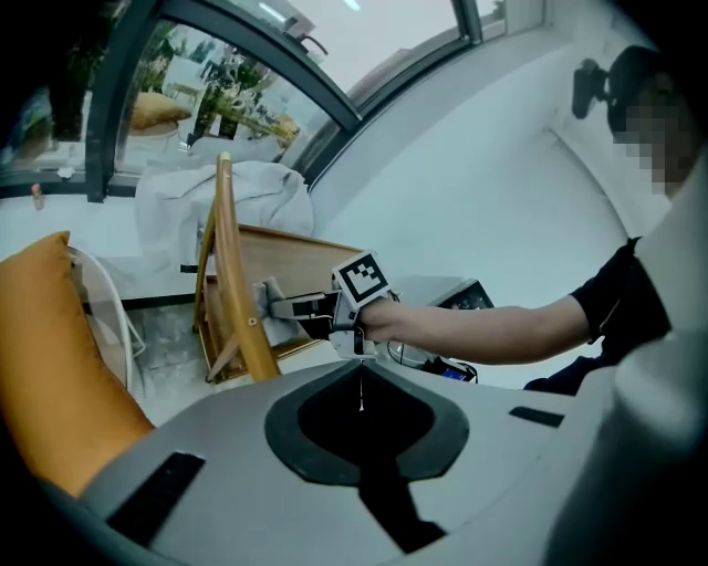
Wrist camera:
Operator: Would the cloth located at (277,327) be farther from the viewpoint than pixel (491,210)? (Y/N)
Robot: N
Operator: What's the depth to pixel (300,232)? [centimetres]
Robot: Its depth is about 64.5 cm.
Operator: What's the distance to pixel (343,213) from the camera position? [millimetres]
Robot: About 718 mm.
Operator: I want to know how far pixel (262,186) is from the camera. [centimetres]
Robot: It's about 56.3 cm away.
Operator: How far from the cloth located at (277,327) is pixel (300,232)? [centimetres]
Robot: Close to 49.1 cm.
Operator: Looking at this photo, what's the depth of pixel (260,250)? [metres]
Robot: That's 0.354 m.
